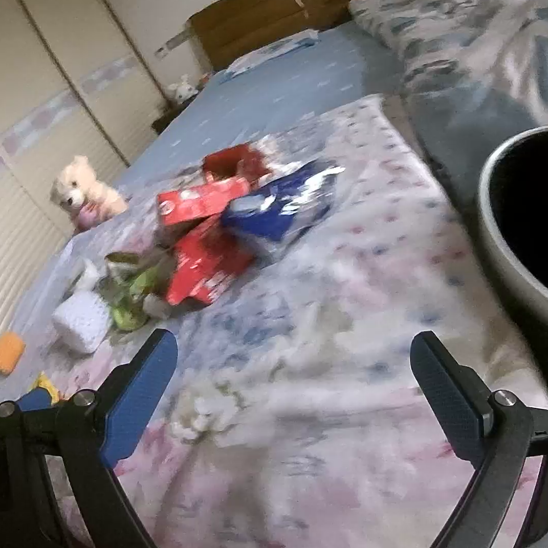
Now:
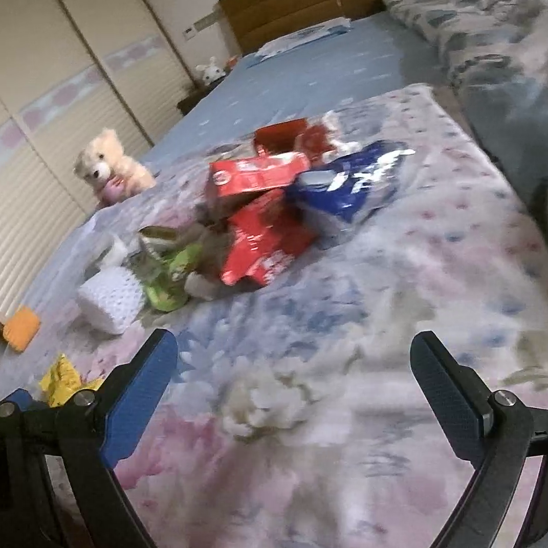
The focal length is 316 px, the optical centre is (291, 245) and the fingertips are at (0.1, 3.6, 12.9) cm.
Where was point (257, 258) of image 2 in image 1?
[199, 280]
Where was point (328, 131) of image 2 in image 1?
[264, 156]
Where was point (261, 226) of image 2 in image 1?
[202, 250]
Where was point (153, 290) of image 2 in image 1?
[118, 311]
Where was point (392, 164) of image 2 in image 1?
[321, 184]
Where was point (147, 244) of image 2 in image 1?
[112, 269]
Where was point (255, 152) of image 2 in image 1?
[204, 178]
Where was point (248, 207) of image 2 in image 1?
[191, 233]
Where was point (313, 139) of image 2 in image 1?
[252, 164]
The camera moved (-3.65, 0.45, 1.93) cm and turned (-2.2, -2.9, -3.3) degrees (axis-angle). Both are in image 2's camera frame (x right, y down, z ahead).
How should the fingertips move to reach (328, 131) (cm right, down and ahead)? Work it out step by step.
In image 1: (264, 156)
Lens distortion: small
With the camera's turn undone = (264, 156) rotated by (2.2, 2.9, 3.3) degrees = (285, 142)
Shift in x = 285 - 328 = -43 px
Pixels from centre = 285 - 291 = -6 px
Depth = (focal length × move right - pixels from centre × move ahead) / shift = (316 × (-3.65) - (-6) × 1.93) / (-43) = (-1153.4 - (-11.58)) / (-43) = -1141.82 / (-43) = 26.6 cm
Right of the camera ≈ 3.3 cm
Down from the camera ≈ -10.1 cm
Offset = (right, down, depth) - fingertips = (3.3, -10.1, 26.6) - (0.1, 3.6, 12.9) = (3.2, -13.7, 13.7) cm
Between the fingers? no
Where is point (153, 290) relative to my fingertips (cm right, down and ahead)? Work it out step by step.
In image 1: (118, 311)
Lens distortion: too large to triangulate
Depth by eye ≈ 28.3 cm
Right of the camera ≈ -13.4 cm
Down from the camera ≈ 4.4 cm
Offset = (right, down, depth) - fingertips = (-13.4, 4.4, 28.3) - (0.1, 3.6, 12.9) = (-13.5, 0.8, 15.4) cm
Between the fingers? no
